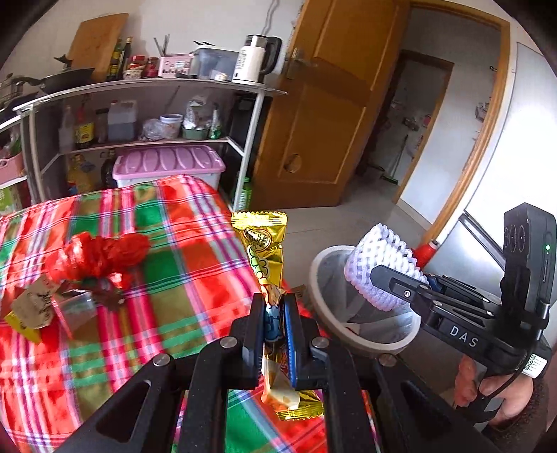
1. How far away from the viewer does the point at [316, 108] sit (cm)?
108.8 centimeters
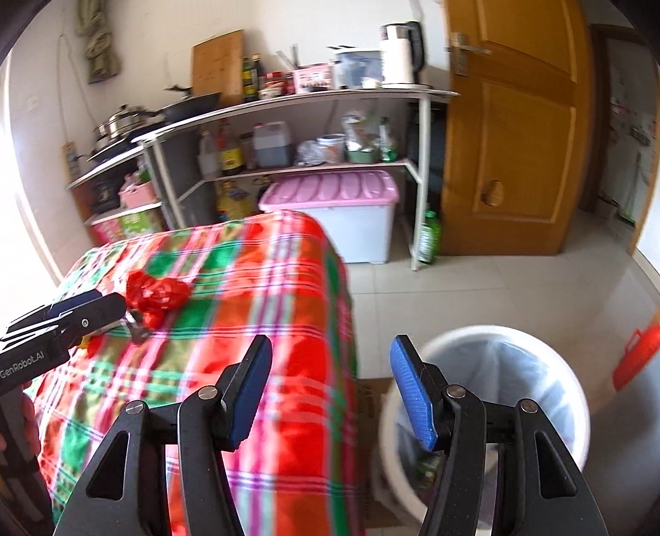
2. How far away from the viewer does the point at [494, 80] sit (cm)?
64.2 centimeters
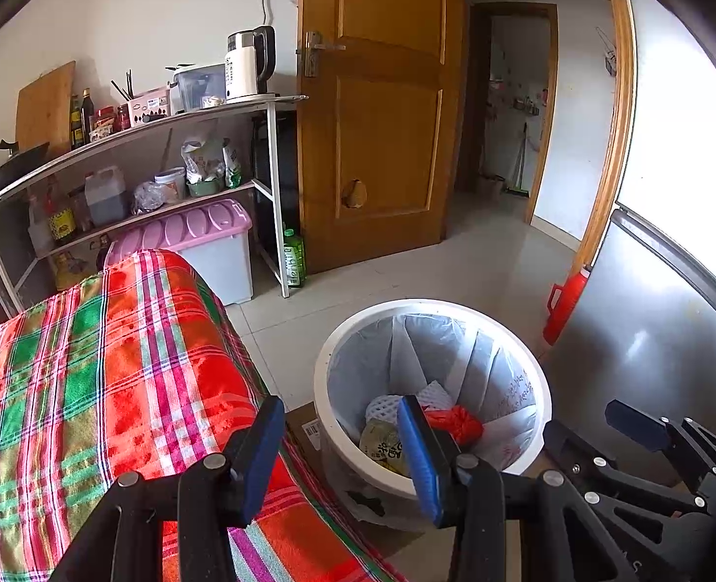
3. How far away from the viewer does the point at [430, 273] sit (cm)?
136.5 centimeters
